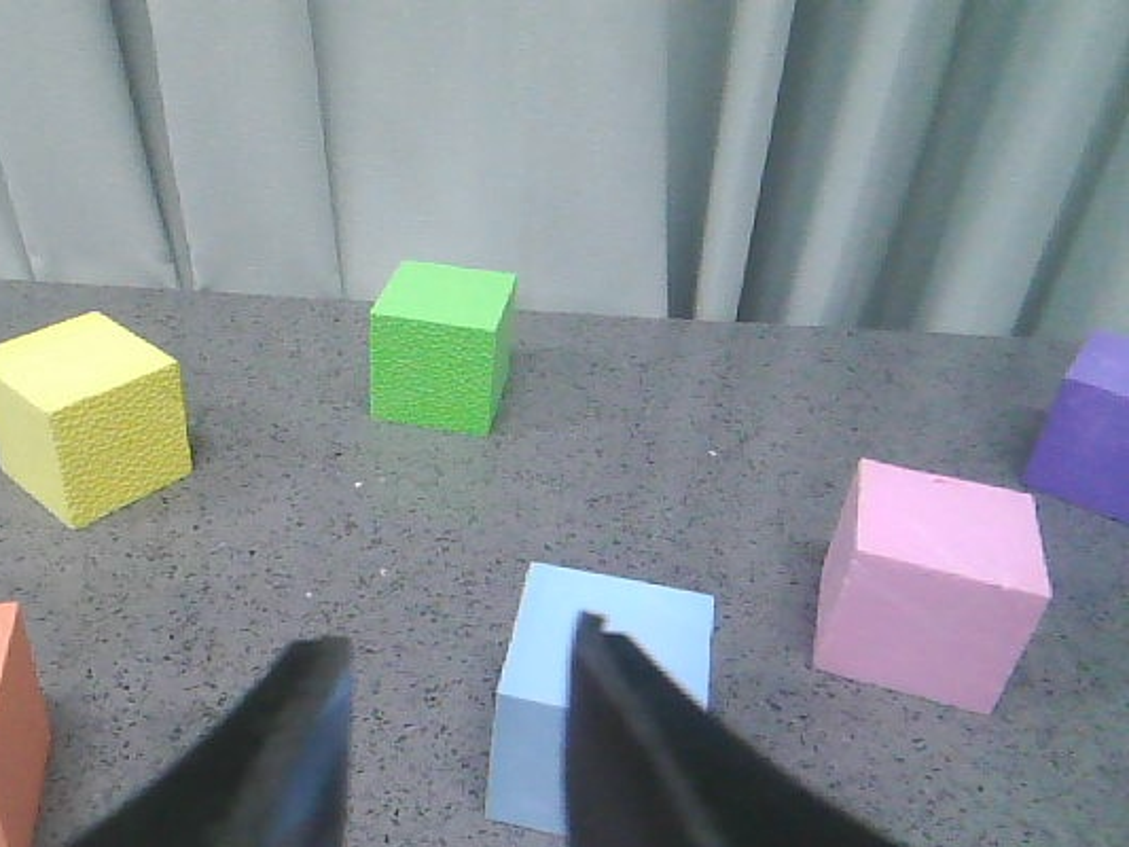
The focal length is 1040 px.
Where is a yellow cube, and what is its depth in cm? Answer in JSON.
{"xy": [85, 407], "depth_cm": 42.1}
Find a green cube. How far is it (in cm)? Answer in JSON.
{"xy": [439, 316], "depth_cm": 48.8}
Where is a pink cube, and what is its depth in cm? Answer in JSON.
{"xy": [933, 593], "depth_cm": 36.0}
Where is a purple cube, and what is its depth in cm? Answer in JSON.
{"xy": [1079, 464], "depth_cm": 47.8}
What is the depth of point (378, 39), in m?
0.56
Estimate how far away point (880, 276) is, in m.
0.65
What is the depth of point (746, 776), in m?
0.08
